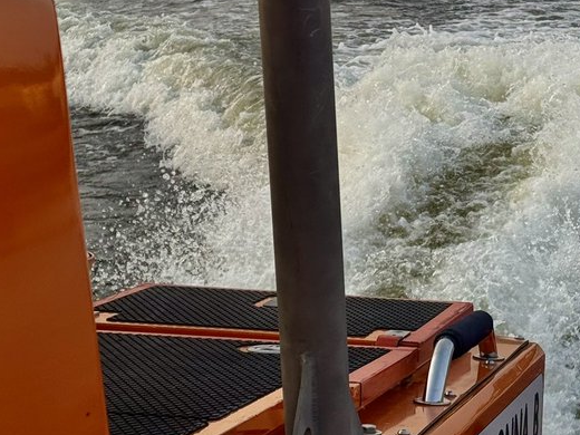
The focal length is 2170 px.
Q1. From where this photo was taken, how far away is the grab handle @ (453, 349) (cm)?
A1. 272.7 centimetres

